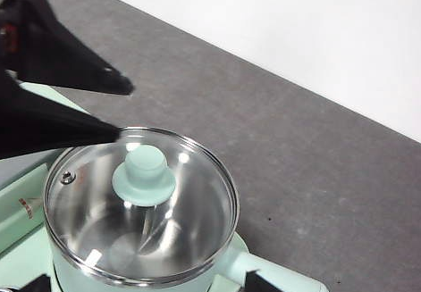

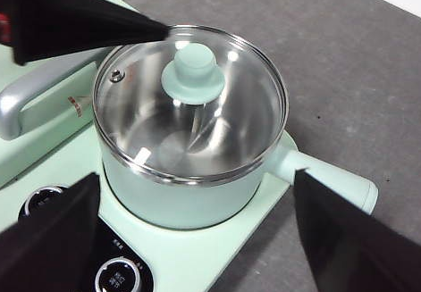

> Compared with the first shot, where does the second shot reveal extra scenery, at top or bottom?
bottom
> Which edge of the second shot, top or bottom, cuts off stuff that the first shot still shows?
top
